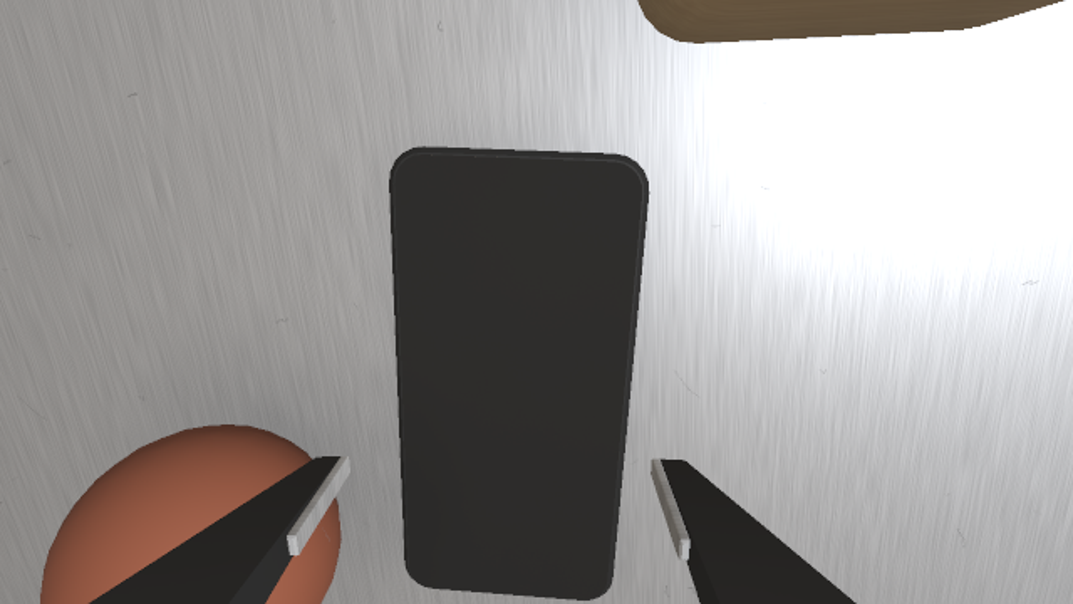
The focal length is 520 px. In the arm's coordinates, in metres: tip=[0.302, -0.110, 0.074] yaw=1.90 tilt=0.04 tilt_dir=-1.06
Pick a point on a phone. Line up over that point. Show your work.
Phone: pixel (515, 363)
Where the gripper would land: (517, 385)
Offset right in the image: about -0.001 m
Offset up in the image: about 0.007 m
Image right, in the arm's axes = (cos(yaw), sin(yaw)) = (cos(1.90), sin(1.90)) = (-0.323, 0.946)
Image up, in the arm's axes = (-sin(yaw), cos(yaw)) = (-0.946, -0.323)
Move = offset right * image right + offset up * image up = -0.001 * (-0.323, 0.946) + 0.007 * (-0.946, -0.323) = (-0.006, -0.003) m
Target = tip + move = (0.302, -0.110) + (-0.006, -0.003) = (0.296, -0.113) m
Distance to move = sqrt((-0.006)^2 + (-0.003)^2) = 0.007 m
Lined up to begin with (within 0.02 m)? 0.007 < 0.02, so yes
